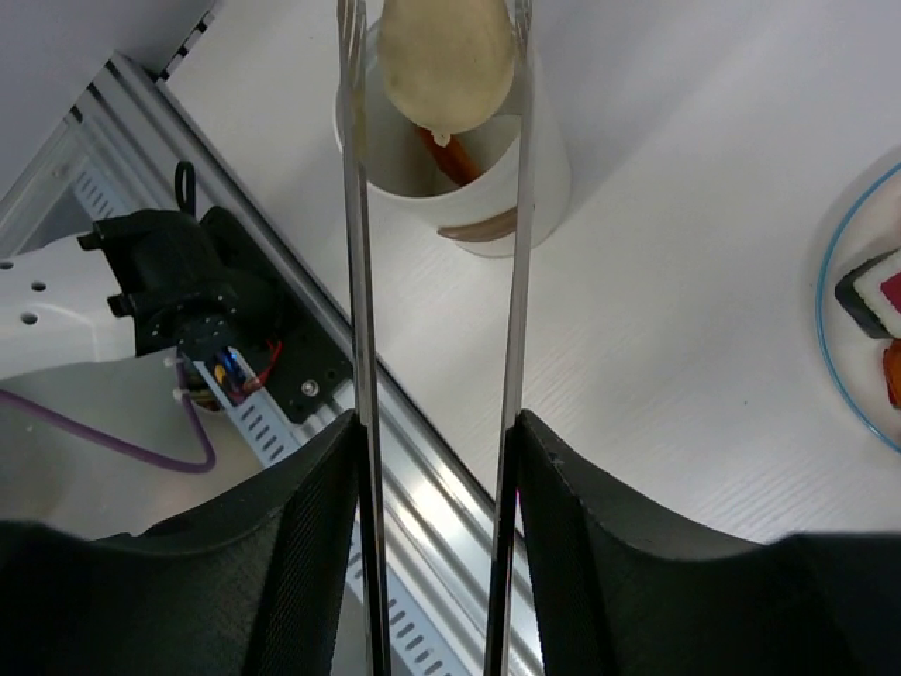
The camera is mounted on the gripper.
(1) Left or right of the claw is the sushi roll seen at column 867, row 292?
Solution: right
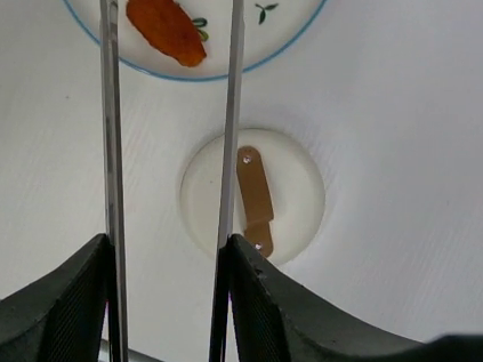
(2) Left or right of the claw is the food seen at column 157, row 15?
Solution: left
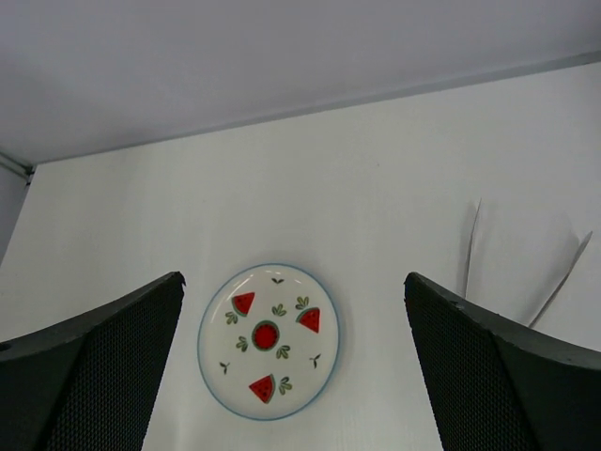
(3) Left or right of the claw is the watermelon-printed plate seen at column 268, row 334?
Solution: left
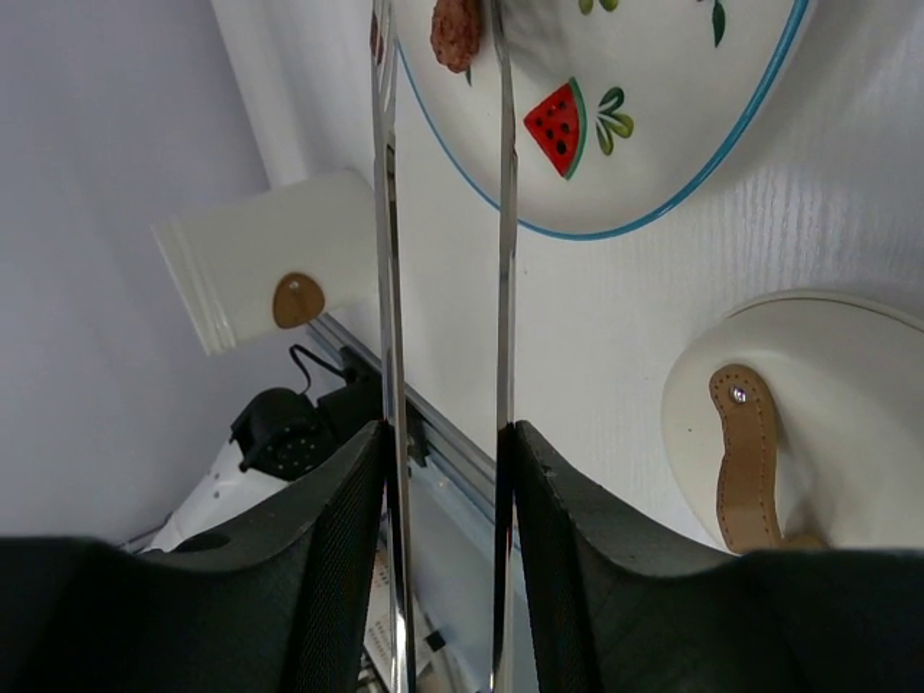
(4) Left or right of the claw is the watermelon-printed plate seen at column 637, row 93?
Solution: right
